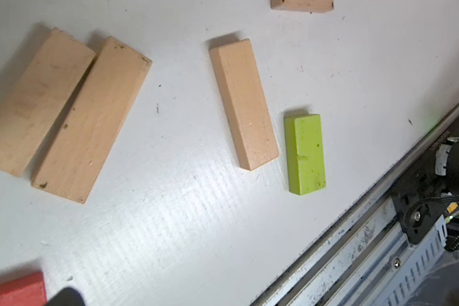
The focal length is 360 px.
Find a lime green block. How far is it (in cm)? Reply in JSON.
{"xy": [306, 167], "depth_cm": 29.5}
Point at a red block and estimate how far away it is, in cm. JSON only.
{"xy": [7, 303], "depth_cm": 18.3}
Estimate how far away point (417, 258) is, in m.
0.394
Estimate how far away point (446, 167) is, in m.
0.400
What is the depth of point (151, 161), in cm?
23.8
